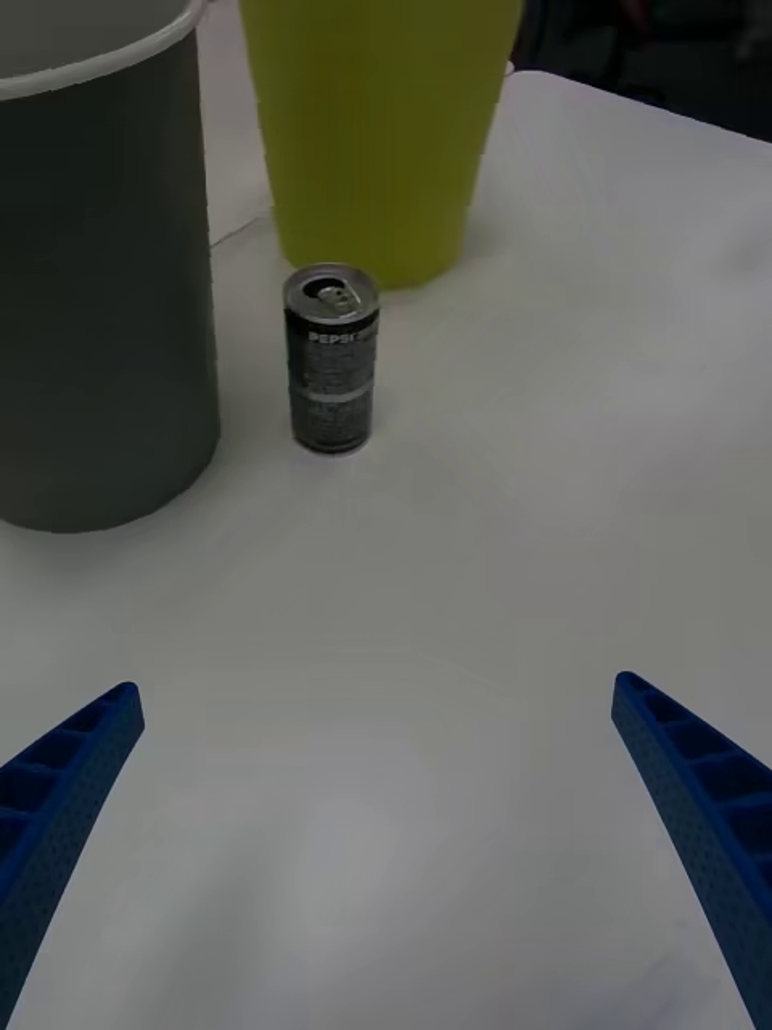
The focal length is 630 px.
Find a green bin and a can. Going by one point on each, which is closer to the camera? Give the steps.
Green bin: pixel (377, 127), depth ≈ 40.3 cm
Can: pixel (330, 358), depth ≈ 34.0 cm
Comparison: 34.0 < 40.3
Closer to the camera: can
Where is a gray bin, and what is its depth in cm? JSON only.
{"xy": [98, 292], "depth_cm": 25.0}
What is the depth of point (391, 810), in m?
0.28
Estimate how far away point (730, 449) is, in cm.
42.8
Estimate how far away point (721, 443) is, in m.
0.43
